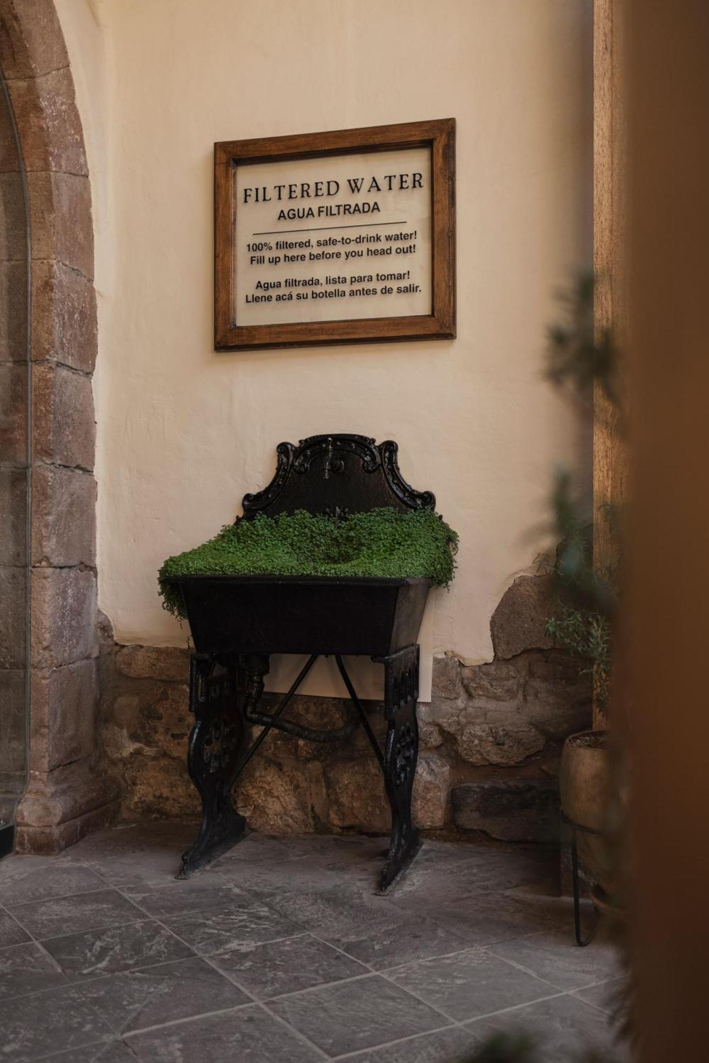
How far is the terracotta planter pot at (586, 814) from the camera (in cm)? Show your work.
Opposite edges: (589, 731), (592, 885)
Real size ≈ 33.1 cm
Size in pixels = sqrt((592 - 589)^2 + (885 - 731)^2) = 154 px
Focal length ≈ 990 px
Depth = focal length * real size / size in pixels = 990 * 33.1 / 154 = 212.8 cm
